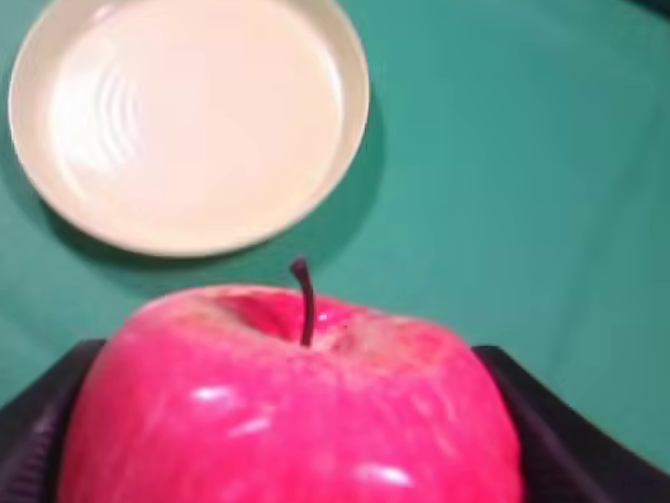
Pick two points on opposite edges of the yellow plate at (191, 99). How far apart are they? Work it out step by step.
True size ≈ 18.1 cm
Edge pixels: (8, 99), (367, 99)
Size in pixels = 367 − 8 = 359 px
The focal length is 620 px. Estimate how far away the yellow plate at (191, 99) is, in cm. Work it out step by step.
Depth = focal length × true size / size in pixels = 620 × 18.1 / 359 = 31.3 cm
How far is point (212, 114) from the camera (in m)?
0.333
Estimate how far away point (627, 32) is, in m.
0.371
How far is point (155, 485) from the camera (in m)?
0.071
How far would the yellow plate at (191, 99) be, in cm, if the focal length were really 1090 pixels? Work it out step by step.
Depth = focal length × true size / size in pixels = 1090 × 18.1 / 359 = 55.0 cm
